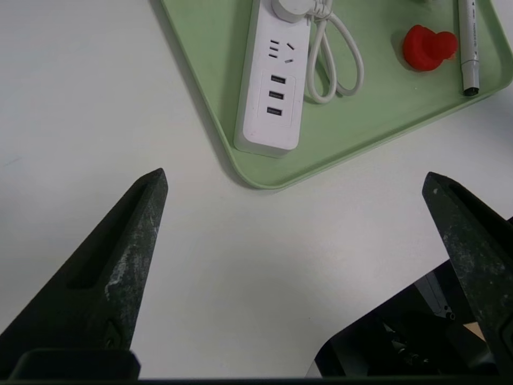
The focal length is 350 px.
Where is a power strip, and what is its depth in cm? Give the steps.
Location: (276, 62)
Edges: (243, 75), (304, 82)
Apparent size = sqrt((304 - 243)**2 + (82 - 75)**2) = 61 px
Physical size ~ 5.2 cm
Depth = focal length * physical size / apparent size = 350 * 5.2 / 61 = 29.8 cm
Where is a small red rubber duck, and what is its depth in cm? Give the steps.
Location: (430, 47)
Edges: (403, 44), (452, 55)
Apparent size = sqrt((452 - 403)**2 + (55 - 44)**2) = 50 px
Physical size ~ 5.0 cm
Depth = focal length * physical size / apparent size = 350 * 5.0 / 50 = 35.0 cm
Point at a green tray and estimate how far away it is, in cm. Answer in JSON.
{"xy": [406, 98], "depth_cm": 36.3}
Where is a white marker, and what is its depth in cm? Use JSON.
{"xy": [465, 56], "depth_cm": 38.8}
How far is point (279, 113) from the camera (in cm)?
27.9
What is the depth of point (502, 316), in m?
0.084
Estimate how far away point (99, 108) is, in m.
0.268
